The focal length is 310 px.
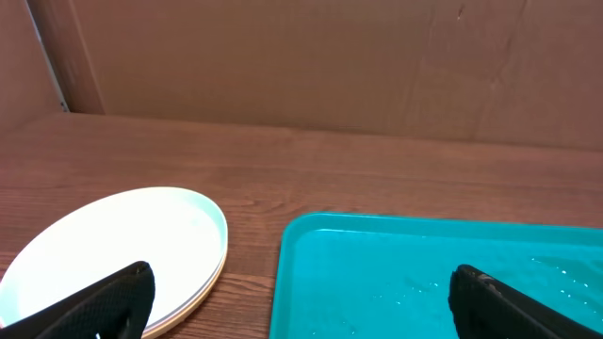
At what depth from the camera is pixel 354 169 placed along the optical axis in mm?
491

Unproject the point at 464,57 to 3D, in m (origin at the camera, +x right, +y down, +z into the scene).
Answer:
(0.280, -0.196, 0.529)

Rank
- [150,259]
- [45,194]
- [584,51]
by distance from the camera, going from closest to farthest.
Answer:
[150,259]
[45,194]
[584,51]

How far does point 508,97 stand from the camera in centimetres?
56.2

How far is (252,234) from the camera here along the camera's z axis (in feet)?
1.14

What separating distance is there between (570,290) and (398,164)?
0.886 ft

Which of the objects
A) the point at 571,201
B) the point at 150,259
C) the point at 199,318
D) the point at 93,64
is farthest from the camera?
the point at 93,64

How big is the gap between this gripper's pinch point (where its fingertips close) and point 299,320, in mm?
187

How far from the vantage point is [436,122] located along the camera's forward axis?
0.59m

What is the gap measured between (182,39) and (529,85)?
2.085 feet

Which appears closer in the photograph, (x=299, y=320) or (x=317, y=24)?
(x=299, y=320)

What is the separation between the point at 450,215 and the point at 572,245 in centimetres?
13.5

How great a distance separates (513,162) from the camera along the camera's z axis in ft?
1.78

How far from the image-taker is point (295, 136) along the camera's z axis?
58.5cm

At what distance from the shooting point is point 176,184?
16.77 inches

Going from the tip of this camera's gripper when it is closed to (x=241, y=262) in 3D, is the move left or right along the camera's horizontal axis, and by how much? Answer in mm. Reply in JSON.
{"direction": "left", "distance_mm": 62}

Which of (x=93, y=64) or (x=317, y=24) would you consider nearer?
(x=317, y=24)

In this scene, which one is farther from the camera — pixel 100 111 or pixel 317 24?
pixel 100 111

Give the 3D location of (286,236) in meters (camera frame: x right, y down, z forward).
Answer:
(-0.017, 0.071, 0.327)

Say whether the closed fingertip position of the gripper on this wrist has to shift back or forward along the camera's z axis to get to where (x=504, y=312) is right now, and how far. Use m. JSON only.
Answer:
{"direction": "back", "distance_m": 0.024}

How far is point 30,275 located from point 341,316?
0.892ft

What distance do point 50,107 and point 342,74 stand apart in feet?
1.97

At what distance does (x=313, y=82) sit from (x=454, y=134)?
299 millimetres

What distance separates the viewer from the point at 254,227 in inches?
14.10

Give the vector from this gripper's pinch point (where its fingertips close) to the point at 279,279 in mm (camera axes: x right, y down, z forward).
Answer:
(-21, 65, 181)

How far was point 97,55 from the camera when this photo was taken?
0.59 meters

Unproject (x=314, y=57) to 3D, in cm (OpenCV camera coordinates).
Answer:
(2.0, -20.1, 54.6)
